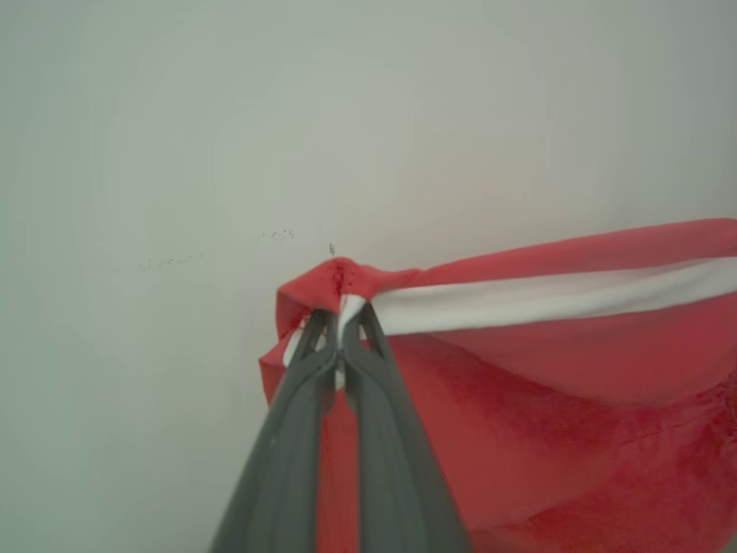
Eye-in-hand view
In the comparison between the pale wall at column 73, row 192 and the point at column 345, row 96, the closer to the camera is the pale wall at column 73, row 192.
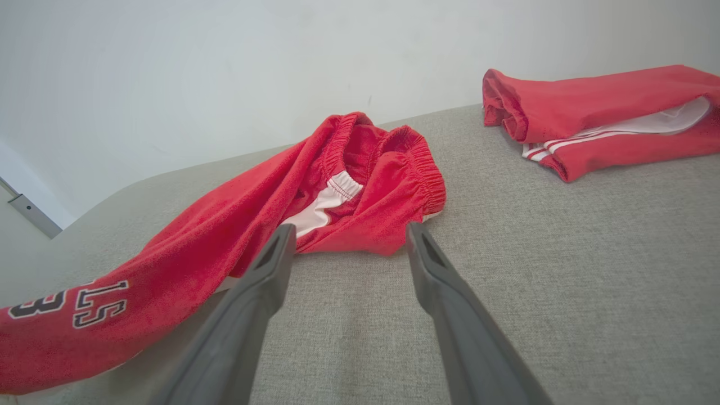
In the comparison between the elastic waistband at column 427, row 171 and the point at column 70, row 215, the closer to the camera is the elastic waistband at column 427, row 171.
